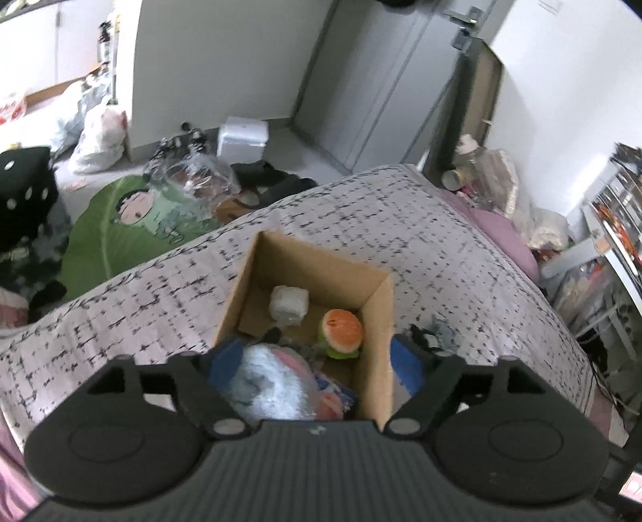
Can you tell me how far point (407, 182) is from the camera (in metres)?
0.640

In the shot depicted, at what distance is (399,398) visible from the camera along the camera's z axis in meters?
0.333

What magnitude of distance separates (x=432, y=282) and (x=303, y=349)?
28.8 cm

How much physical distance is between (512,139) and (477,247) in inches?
25.34

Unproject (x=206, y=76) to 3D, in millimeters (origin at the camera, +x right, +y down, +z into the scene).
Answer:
(-466, -809, 1009)

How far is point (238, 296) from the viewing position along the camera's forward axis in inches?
11.09

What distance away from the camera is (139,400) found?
61 mm

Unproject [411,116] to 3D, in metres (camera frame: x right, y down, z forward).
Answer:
(0.402, -0.647, 1.112)

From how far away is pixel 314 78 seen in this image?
4.426 ft

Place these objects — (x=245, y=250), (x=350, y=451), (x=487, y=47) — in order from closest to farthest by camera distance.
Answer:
(x=350, y=451) < (x=245, y=250) < (x=487, y=47)

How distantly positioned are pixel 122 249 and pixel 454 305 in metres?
0.931

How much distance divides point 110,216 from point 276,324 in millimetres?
897

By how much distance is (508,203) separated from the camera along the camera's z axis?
27.49 inches

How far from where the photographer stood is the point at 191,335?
0.995 feet

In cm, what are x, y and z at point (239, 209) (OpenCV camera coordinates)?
(-28.4, -21.4, 105.6)

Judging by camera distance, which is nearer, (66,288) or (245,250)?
(245,250)

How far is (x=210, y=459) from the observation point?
0.154ft

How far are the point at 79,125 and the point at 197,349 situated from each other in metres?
1.261

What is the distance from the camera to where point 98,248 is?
775 millimetres

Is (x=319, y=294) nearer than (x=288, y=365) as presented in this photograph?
No

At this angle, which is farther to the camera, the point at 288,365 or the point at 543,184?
the point at 543,184

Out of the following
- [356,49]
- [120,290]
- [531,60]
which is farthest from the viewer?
[356,49]

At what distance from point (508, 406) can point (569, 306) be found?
108.1 cm
